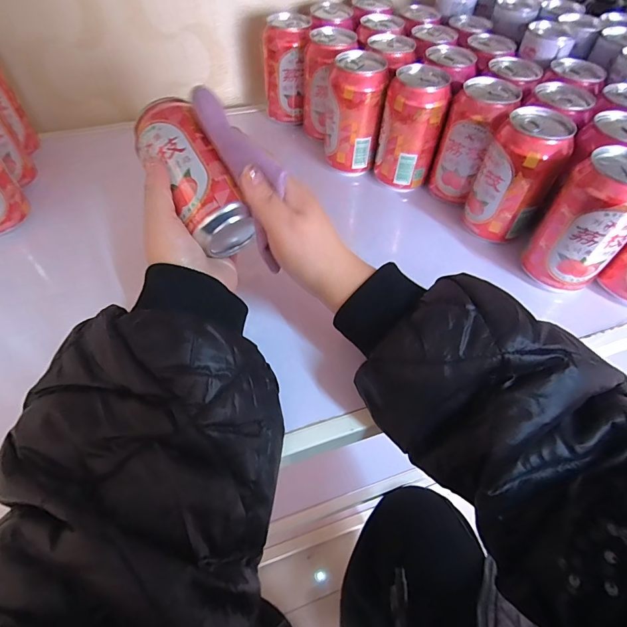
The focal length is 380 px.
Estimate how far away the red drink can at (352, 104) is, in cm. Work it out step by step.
Opposite edges: (365, 50), (342, 172)
Actual size ≈ 14.1 cm
Apparent size = √((365 − 342)² + (172 − 50)²) = 124 px
Distance = focal length × actual size / apparent size = 380 × 14.1 / 124 = 43.2 cm
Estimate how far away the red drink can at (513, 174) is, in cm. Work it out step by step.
Opposite edges: (555, 110), (479, 237)
Actual size ≈ 14.1 cm
Apparent size = √((555 − 479)² + (237 − 110)²) = 148 px
Distance = focal length × actual size / apparent size = 380 × 14.1 / 148 = 36.2 cm
